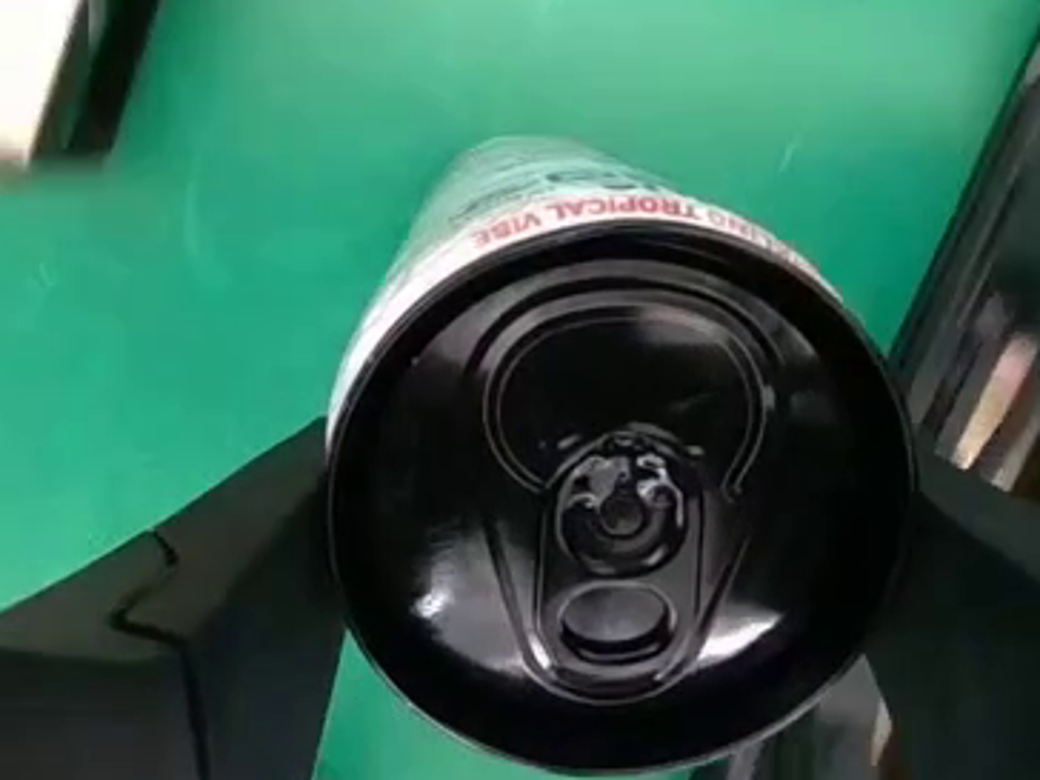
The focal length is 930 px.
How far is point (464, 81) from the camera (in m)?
0.246
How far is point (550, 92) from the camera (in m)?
0.249
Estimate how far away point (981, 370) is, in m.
0.244
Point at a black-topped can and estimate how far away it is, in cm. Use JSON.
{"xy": [624, 444], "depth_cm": 9.1}
